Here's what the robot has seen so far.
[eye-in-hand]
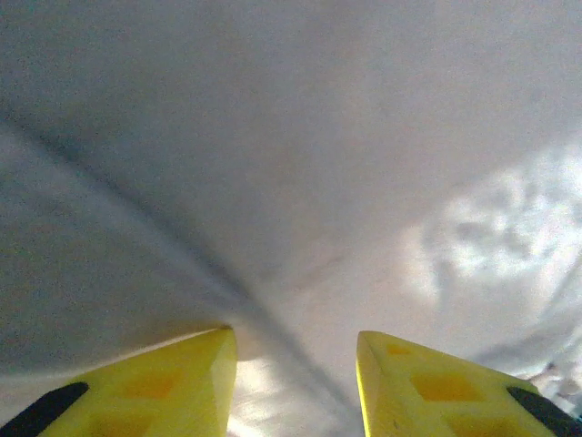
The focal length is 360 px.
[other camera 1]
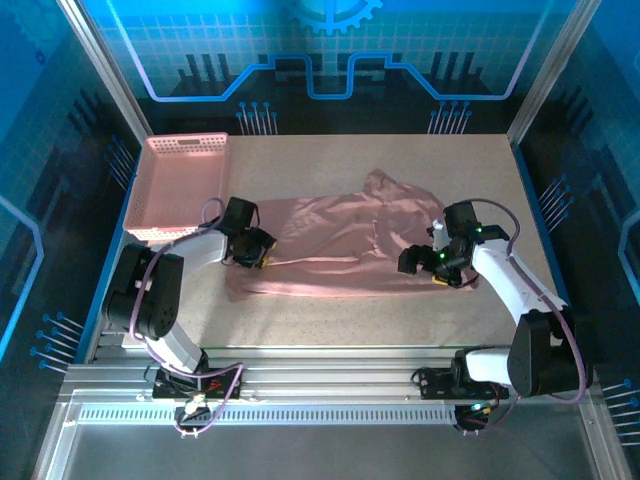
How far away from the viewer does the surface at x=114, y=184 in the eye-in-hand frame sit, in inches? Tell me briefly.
The depth is 2.7 in.
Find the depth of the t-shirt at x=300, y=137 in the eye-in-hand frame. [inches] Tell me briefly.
3.3 in or so.
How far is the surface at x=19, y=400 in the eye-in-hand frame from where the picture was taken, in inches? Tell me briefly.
I'd estimate 3.3 in.
